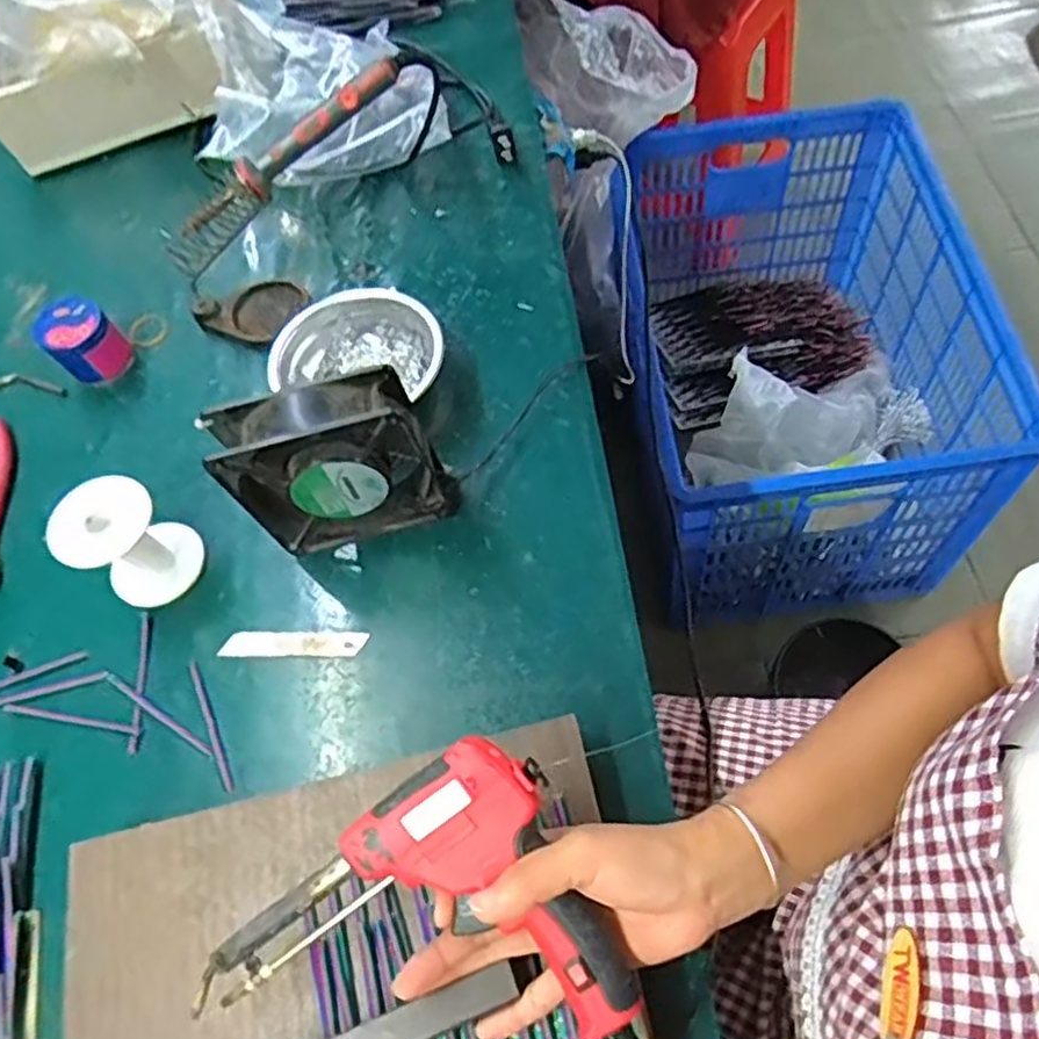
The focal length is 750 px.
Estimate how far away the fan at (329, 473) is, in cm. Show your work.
Edges: (212, 478), (423, 426)
True size ≈ 14.5 cm
Size in the image = √((423 − 212)² + (478 − 426)²) = 217 px
Depth = focal length × true size ÷ size in the image = 750 × 14.5 ÷ 217 = 50.1 cm
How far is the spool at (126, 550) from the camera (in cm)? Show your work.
Edges: (61, 499), (197, 583)
True size ≈ 10.9 cm
Size in the image = √((197 − 61)² + (583 − 499)²) = 160 px
Depth = focal length × true size ÷ size in the image = 750 × 10.9 ÷ 160 = 51.1 cm
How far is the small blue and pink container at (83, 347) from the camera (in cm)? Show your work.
Edges: (47, 304), (122, 379)
True size ≈ 8.6 cm
Size in the image = √((122 − 47)² + (379 − 304)²) = 106 px
Depth = focal length × true size ÷ size in the image = 750 × 8.6 ÷ 106 = 60.8 cm
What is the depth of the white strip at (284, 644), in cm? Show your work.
Edges: (221, 645), (366, 644)
True size ≈ 9.9 cm
Size in the image = √((366 − 221)² + (645 − 644)²) = 145 px
Depth = focal length × true size ÷ size in the image = 750 × 9.9 ÷ 145 = 51.2 cm
